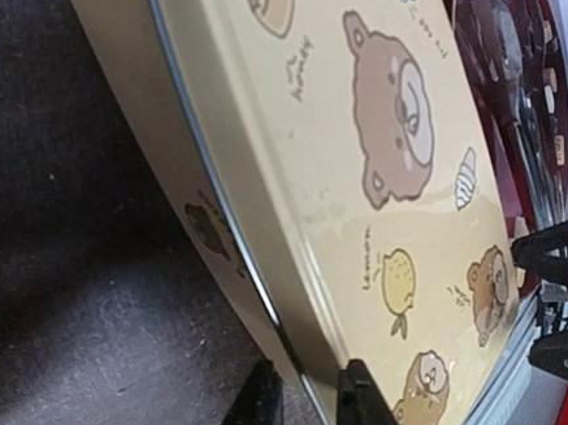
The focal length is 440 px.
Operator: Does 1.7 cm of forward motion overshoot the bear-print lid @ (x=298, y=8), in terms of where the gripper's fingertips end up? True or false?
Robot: False.
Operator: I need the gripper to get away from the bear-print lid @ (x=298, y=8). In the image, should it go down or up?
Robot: Down.
